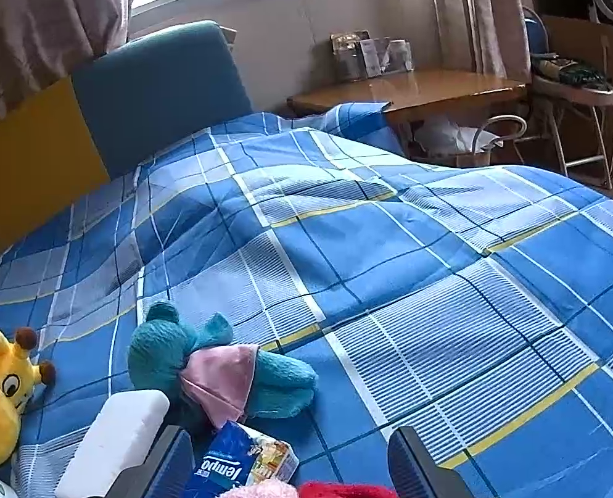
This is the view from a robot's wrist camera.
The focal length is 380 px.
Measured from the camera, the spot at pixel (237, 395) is 25.0 centimetres away.
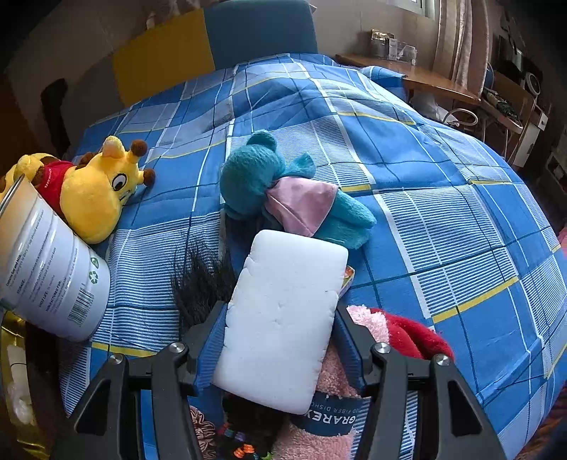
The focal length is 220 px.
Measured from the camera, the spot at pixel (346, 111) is 29.2 centimetres away.
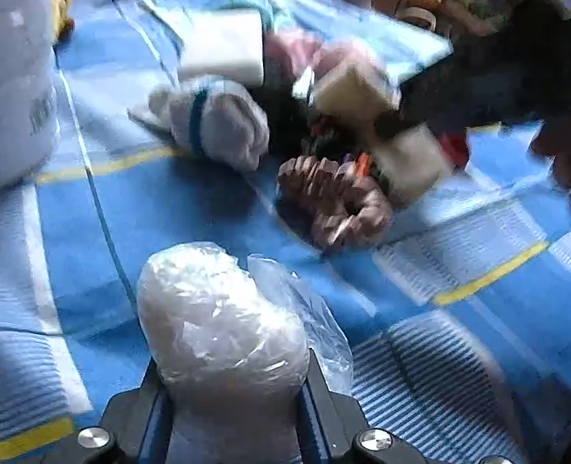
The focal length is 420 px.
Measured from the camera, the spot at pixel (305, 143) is 27.8 centimetres away.
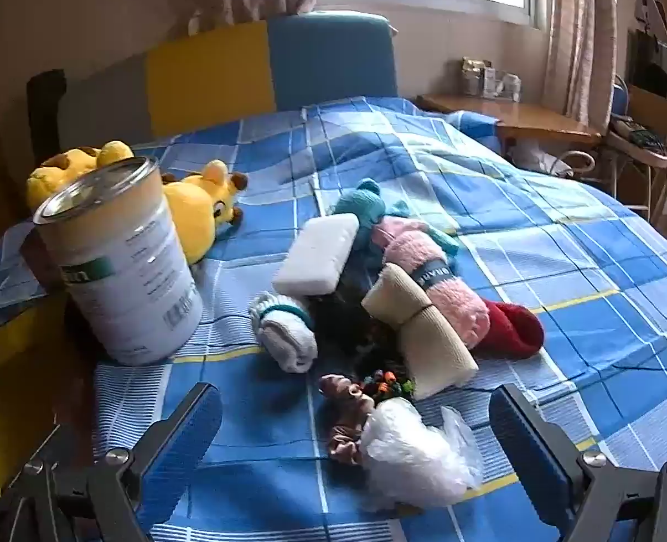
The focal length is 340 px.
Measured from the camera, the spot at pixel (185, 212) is 35.0 centimetres away.
